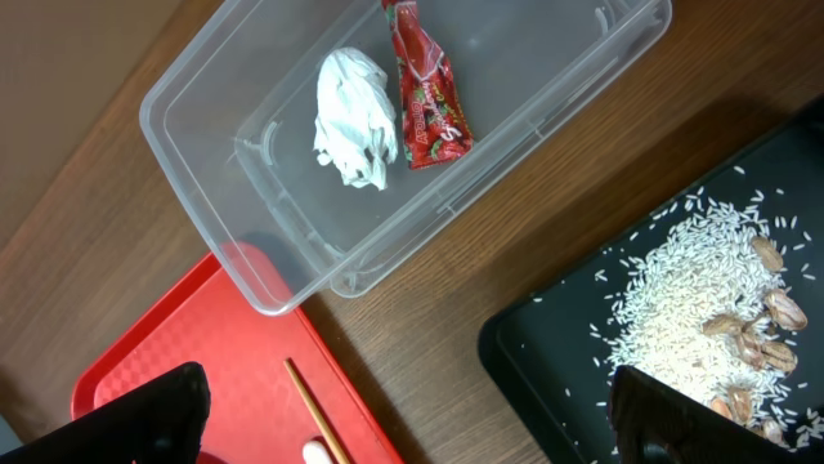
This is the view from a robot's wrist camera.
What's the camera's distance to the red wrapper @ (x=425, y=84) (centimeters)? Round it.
about 31 cm

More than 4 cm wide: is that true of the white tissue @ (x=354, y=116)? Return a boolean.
true

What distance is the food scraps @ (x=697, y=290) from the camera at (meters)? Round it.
about 0.27 m

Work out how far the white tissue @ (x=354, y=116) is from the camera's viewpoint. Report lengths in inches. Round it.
about 12 in

